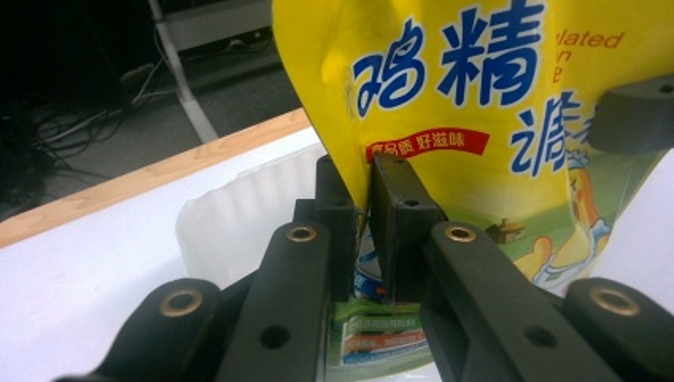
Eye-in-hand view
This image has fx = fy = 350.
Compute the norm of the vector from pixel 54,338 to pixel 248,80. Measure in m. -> 1.70
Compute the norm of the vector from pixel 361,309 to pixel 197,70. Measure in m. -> 2.00
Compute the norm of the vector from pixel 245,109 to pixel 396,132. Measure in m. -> 1.60
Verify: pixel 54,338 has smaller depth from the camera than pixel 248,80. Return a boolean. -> True
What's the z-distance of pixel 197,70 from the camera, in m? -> 1.83
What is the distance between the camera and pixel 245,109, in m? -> 1.59
